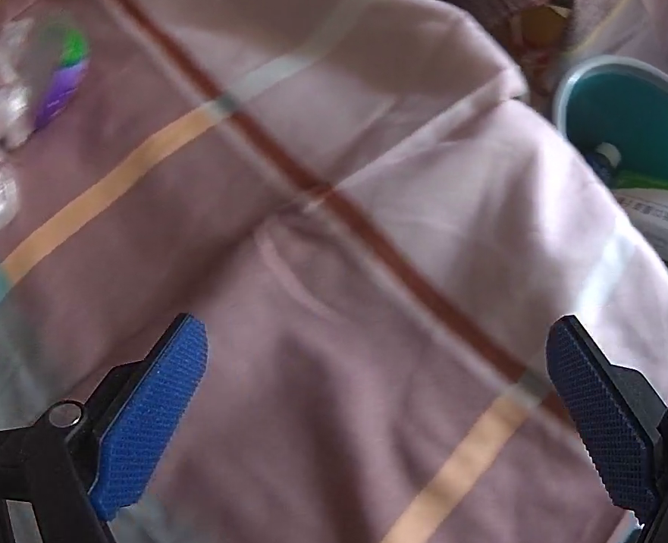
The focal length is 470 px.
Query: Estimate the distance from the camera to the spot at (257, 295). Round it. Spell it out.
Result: seven inches
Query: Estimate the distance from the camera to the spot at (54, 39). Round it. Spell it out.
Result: seven inches
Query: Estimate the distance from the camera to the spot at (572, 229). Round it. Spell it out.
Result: eight inches
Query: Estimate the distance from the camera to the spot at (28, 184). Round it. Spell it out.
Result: eight inches
